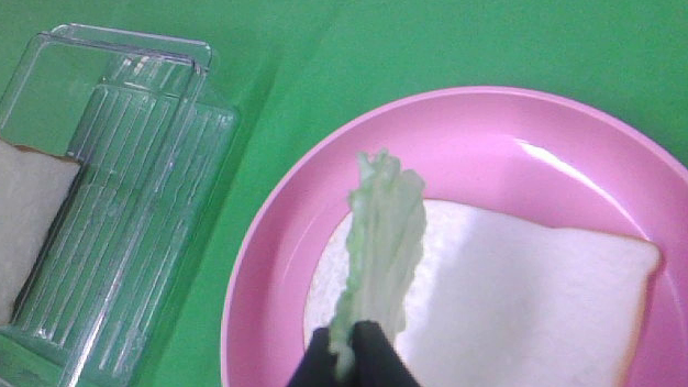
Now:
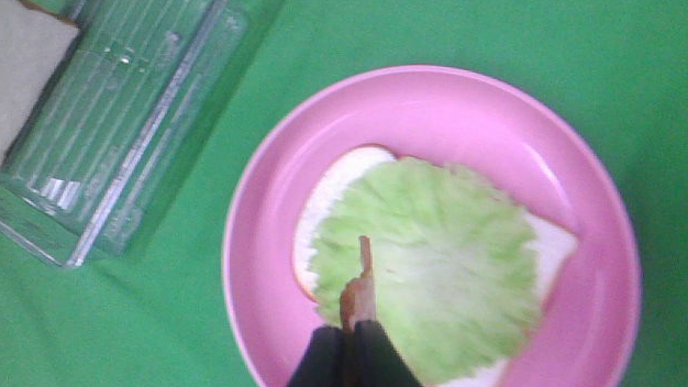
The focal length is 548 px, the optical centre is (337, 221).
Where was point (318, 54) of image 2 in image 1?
[309, 127]
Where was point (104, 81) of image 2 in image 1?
[106, 210]
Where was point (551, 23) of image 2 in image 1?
[557, 26]
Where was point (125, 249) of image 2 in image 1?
[131, 383]
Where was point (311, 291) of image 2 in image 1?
hidden
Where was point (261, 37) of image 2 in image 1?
[250, 127]
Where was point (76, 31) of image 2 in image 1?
[77, 167]
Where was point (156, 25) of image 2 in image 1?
[151, 144]
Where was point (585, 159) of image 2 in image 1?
[641, 145]
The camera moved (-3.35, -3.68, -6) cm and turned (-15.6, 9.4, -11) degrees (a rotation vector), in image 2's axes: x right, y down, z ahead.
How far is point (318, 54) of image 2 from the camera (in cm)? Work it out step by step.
Match in image 1: (309, 127)
Lens distortion: small
Without the rotation = (309, 127) rotated by (15.6, -9.4, 11) degrees = (247, -55)
Disparity in y = -55 − 54 = -109 px
Pixels from centre = -55 − 221 = -276 px
Depth = (focal length × move down − pixels from centre × move ahead) / disparity = (548 × (-3.68) − (-276) × (-6)) / (-109) = (-2016.64 − 1656) / (-109) = -3672.64 / (-109) = 33.7 cm
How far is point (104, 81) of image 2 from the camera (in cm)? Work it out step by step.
Match in image 1: (106, 210)
Lens distortion: small
Without the rotation = (106, 210) rotated by (15.6, -9.4, 11) degrees = (-4, -13)
Disparity in x = -4 − 104 = -108 px
Pixels from centre = -4 − 337 = -341 px
Depth = (focal length × move right − pixels from centre × move ahead) / disparity = (548 × (-3.35) − (-341) × (-6)) / (-108) = (-1835.8 − 2046) / (-108) = -3881.8 / (-108) = 35.9 cm
